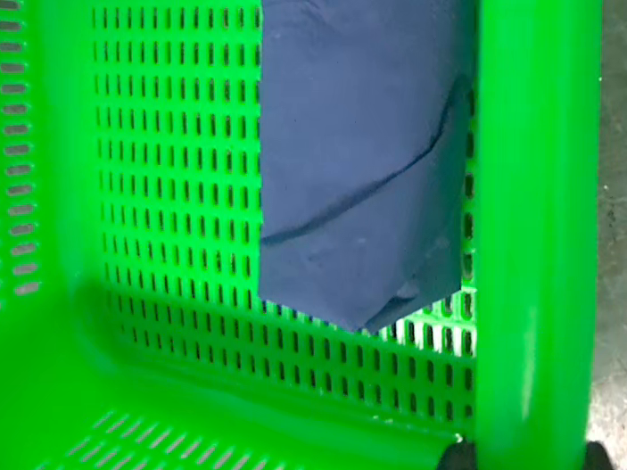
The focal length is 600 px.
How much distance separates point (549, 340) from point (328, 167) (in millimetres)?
114

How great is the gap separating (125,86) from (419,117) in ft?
0.457

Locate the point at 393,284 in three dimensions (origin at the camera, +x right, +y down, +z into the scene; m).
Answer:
(0.023, 0.013, 0.173)

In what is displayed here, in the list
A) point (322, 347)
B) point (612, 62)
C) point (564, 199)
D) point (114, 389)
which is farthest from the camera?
point (114, 389)

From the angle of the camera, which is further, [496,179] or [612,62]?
[612,62]

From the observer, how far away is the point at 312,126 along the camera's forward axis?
0.178m

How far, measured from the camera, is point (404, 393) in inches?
8.22

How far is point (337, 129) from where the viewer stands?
17.3 cm

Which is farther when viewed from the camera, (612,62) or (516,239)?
(612,62)

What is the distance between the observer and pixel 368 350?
0.700ft

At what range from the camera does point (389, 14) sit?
0.156m

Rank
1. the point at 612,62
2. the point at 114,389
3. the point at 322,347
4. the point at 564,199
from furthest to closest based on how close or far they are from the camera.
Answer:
the point at 114,389
the point at 322,347
the point at 612,62
the point at 564,199

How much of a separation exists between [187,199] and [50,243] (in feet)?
0.214

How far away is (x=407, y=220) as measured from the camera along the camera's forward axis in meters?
0.167

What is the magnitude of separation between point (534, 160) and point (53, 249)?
253 mm

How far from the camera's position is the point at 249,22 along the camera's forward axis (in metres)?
0.217

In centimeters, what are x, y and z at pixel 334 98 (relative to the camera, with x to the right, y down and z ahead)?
(0.6, -3.6, 17.1)

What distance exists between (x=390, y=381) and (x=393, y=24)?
4.40 inches

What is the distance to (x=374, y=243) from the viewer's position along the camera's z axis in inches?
6.86

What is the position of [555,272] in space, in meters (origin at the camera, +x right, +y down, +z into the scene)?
(0.029, 0.005, 0.069)

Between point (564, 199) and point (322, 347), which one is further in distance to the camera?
point (322, 347)

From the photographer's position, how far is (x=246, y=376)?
0.821 feet

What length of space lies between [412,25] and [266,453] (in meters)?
0.145
